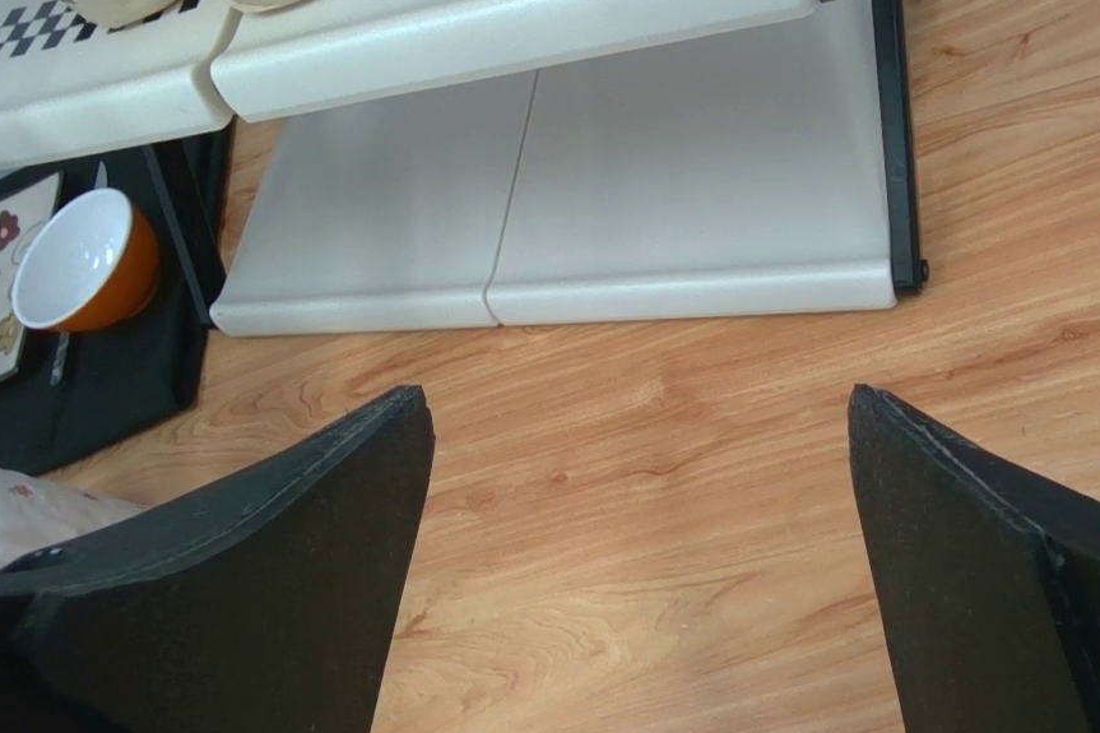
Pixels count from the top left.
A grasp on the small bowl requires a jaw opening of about 0.119m.
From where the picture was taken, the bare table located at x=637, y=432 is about 0.437m away.
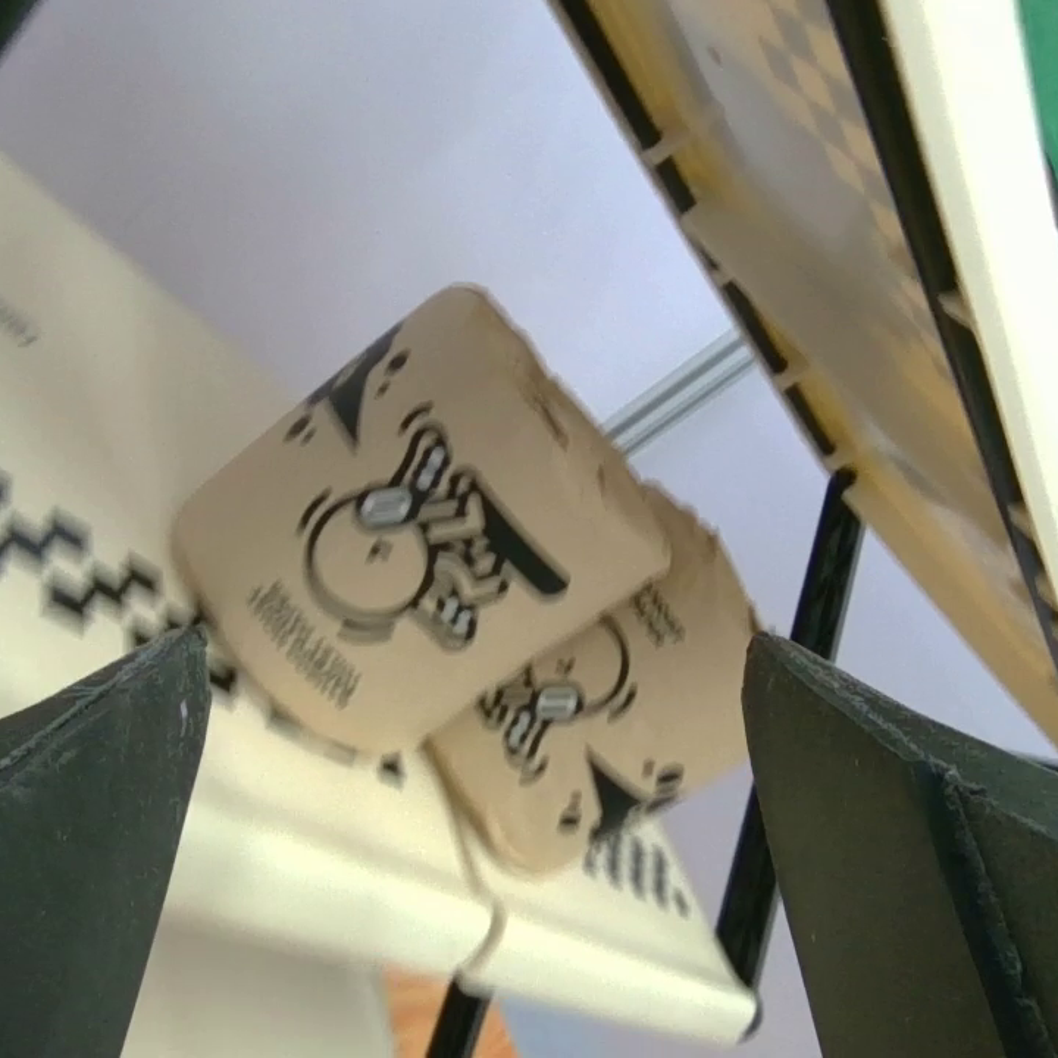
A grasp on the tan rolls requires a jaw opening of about 0.119m.
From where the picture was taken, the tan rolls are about 0.253m away.
